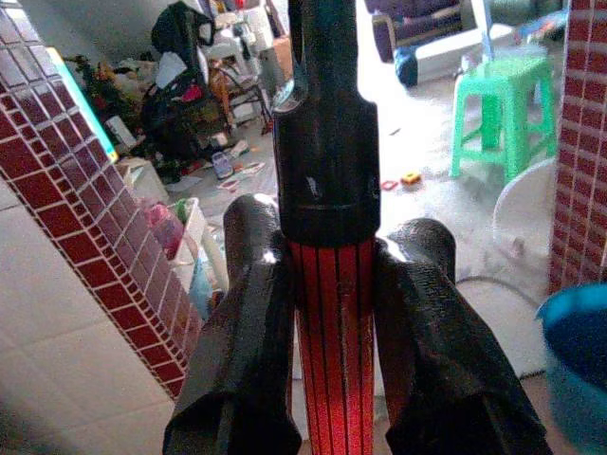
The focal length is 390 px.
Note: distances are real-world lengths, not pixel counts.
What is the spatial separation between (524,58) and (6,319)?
1.714 m

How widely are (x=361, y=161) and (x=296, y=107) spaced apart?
0.053ft

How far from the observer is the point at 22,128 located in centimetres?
48.2

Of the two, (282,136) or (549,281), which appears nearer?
(282,136)

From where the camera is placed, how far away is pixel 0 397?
722 millimetres

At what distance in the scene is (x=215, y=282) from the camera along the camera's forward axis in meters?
1.388

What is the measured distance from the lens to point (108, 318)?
0.641 m

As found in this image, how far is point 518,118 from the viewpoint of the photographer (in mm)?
1337

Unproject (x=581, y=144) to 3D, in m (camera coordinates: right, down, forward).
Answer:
(0.542, -0.162, 0.760)

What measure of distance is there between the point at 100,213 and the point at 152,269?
0.156 m

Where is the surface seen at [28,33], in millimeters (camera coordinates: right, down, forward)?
(-421, -292, 582)

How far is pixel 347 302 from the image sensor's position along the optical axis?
0.088 metres

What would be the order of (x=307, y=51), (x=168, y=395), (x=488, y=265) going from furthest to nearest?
(x=488, y=265) > (x=168, y=395) > (x=307, y=51)

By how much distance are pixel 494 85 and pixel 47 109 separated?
135.7cm

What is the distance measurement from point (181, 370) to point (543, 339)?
0.659 meters

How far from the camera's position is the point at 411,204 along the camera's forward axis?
1560 mm

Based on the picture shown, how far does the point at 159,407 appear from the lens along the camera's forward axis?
0.776 meters

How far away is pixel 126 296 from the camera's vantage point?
61.8cm

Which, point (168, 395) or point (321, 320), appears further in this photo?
point (168, 395)

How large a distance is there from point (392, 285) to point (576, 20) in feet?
2.840

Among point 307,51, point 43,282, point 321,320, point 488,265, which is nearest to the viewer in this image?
point 307,51

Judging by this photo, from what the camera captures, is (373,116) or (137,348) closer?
(373,116)

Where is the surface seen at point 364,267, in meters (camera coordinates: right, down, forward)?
(0.013, 0.009, 0.085)
